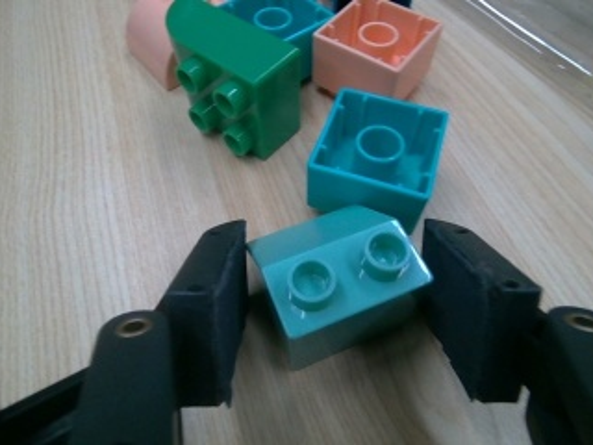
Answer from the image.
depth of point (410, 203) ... 9.5 cm
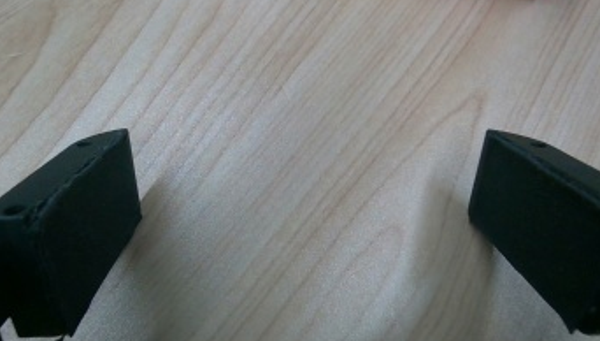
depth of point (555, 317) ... 9.3 cm
